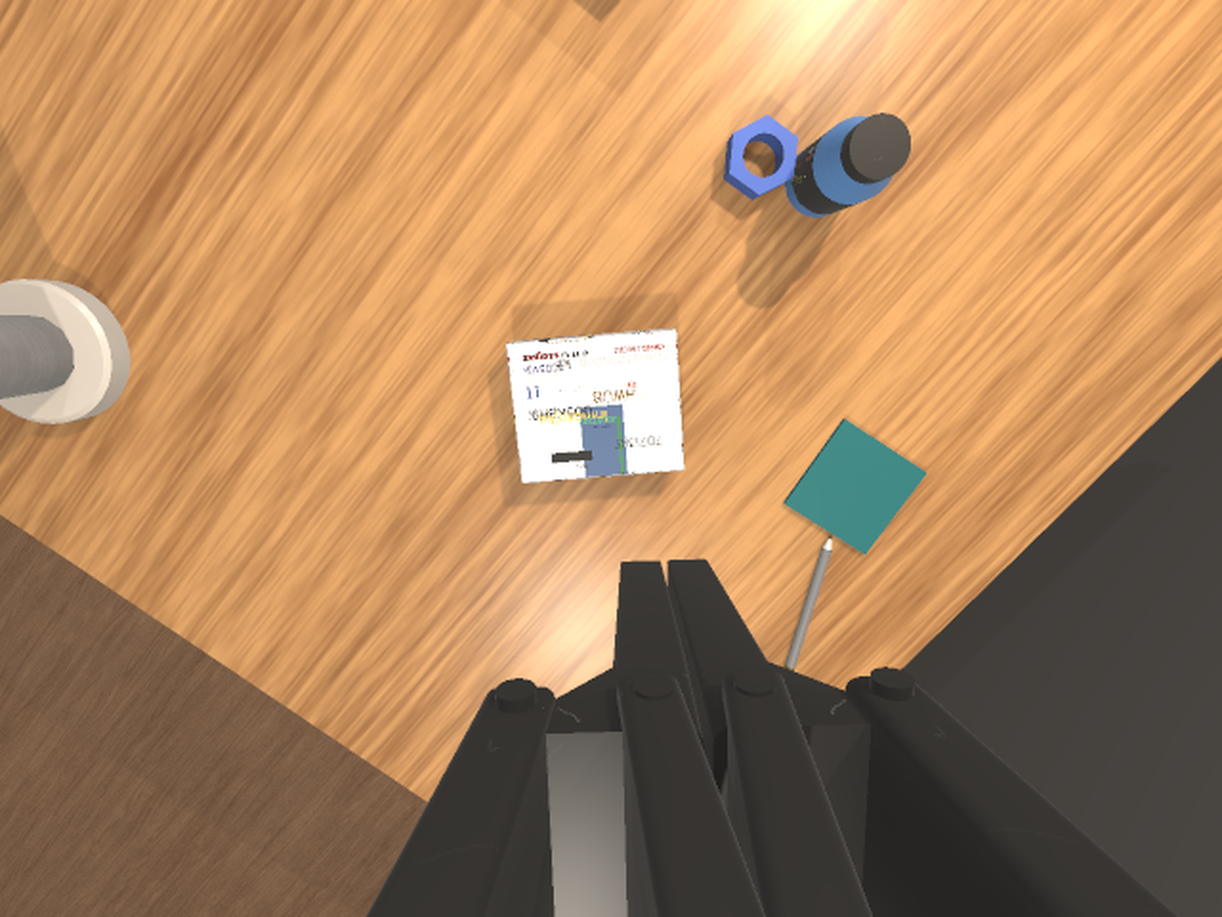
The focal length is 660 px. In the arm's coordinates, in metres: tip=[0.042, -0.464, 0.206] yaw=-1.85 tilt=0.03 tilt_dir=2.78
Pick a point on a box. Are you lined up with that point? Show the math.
Box: at (596, 405)
Spot straight below the gripper: (621, 398)
Error right in the picture ≈ -0.015 m
Error up in the picture ≈ -0.004 m
Picture right, in the arm's axes = (cos(yaw), sin(yaw)) = (cos(-1.85), sin(-1.85)) = (-0.276, -0.961)
Picture up, in the arm's axes = (-sin(yaw), cos(yaw)) = (0.961, -0.276)
Move = error right · picture right + error up · picture up = -0.015 · (-0.276, -0.961) + (-0.004) · (0.961, -0.276) = (0.000, 0.016) m
Target = tip + move = (0.042, -0.464) + (0.000, 0.016) = (0.042, -0.448) m
Distance to move = √(0.000² + 0.016²) = 0.016 m
Lined up (within 0.02 m)? 0.016 < 0.02, so yes
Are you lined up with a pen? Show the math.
Pen: at (810, 604)
Spot straight below the gripper: (621, 398)
Error right in the picture ≈ 0.133 m
Error up in the picture ≈ -0.154 m
Picture right, in the arm's axes = (cos(yaw), sin(yaw)) = (cos(-1.85), sin(-1.85)) = (-0.276, -0.961)
Picture up, in the arm's axes = (-sin(yaw), cos(yaw)) = (0.961, -0.276)
Move = error right · picture right + error up · picture up = 0.133 · (-0.276, -0.961) + (-0.154) · (0.961, -0.276) = (-0.185, -0.085) m
Target = tip + move = (0.042, -0.464) + (-0.185, -0.085) = (-0.143, -0.549) m
Distance to move = √((-0.185)² + (-0.085)²) = 0.204 m
Lined up (within 0.02 m)? 0.204 ≥ 0.02, so no
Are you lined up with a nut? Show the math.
Nut: at (779, 149)
Spot straight below the gripper: (621, 398)
Error right in the picture ≈ 0.098 m
Error up in the picture ≈ 0.145 m
Picture right, in the arm's axes = (cos(yaw), sin(yaw)) = (cos(-1.85), sin(-1.85)) = (-0.276, -0.961)
Picture up, in the arm's axes = (-sin(yaw), cos(yaw)) = (0.961, -0.276)
Move = error right · picture right + error up · picture up = 0.098 · (-0.276, -0.961) + 0.145 · (0.961, -0.276) = (0.112, -0.134) m
Target = tip + move = (0.042, -0.464) + (0.112, -0.134) = (0.154, -0.598) m
Distance to move = √(0.112² + (-0.134)²) = 0.175 m
Lined up (within 0.02 m)? 0.175 ≥ 0.02, so no
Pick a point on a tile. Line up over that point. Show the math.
Tile: at (854, 486)
Spot straight below the gripper: (621, 398)
Error right in the picture ≈ 0.160 m
Error up in the picture ≈ -0.069 m
Picture right, in the arm's axes = (cos(yaw), sin(yaw)) = (cos(-1.85), sin(-1.85)) = (-0.276, -0.961)
Picture up, in the arm's axes = (-sin(yaw), cos(yaw)) = (0.961, -0.276)
Move = error right · picture right + error up · picture up = 0.160 · (-0.276, -0.961) + (-0.069) · (0.961, -0.276) = (-0.110, -0.135) m
Target = tip + move = (0.042, -0.464) + (-0.110, -0.135) = (-0.068, -0.599) m
Distance to move = √((-0.110)² + (-0.135)²) = 0.174 m
Lined up to begin with (within 0.02 m)? 0.174 ≥ 0.02, so no
